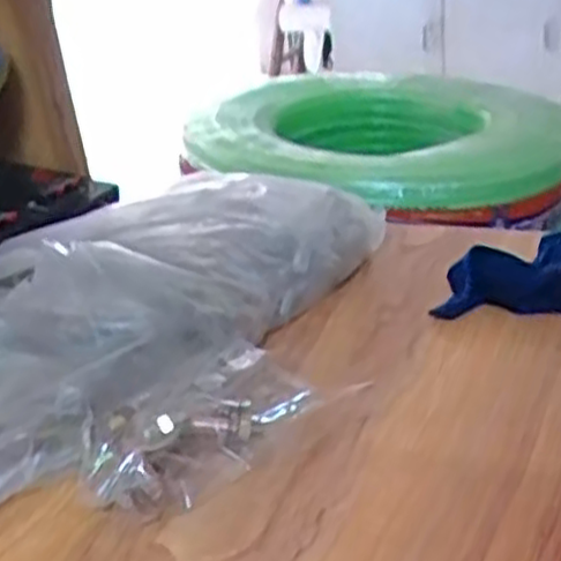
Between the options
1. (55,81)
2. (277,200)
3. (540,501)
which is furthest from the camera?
(55,81)

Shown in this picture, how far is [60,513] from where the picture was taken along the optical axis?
1.519 ft

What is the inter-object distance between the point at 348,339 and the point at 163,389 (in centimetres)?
15.5

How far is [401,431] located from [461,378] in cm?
7.2

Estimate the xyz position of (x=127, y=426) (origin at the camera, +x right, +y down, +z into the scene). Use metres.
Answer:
(-0.089, 0.085, 0.480)

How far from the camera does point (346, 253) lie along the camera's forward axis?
699 millimetres

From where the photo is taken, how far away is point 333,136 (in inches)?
53.17

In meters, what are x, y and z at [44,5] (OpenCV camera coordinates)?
(-0.244, -0.284, 0.883)

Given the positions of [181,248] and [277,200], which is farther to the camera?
[277,200]

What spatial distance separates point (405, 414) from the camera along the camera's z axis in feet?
1.69

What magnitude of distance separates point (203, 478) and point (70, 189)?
18.67 inches

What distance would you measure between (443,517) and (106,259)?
0.28 metres

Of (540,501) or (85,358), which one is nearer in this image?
(540,501)

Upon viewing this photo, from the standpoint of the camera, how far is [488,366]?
1.826 feet

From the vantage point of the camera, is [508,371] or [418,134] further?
[418,134]

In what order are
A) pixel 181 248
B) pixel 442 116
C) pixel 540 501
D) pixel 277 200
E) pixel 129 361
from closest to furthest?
pixel 540 501, pixel 129 361, pixel 181 248, pixel 277 200, pixel 442 116

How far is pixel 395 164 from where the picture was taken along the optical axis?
35.80 inches

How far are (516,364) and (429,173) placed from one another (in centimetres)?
38.6

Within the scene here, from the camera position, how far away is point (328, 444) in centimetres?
48.9

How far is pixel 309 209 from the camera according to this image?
2.252 feet

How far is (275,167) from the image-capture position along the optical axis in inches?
37.95

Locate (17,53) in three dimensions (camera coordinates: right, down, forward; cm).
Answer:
(-27.9, -24.0, 90.4)

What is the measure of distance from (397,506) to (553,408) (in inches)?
5.38
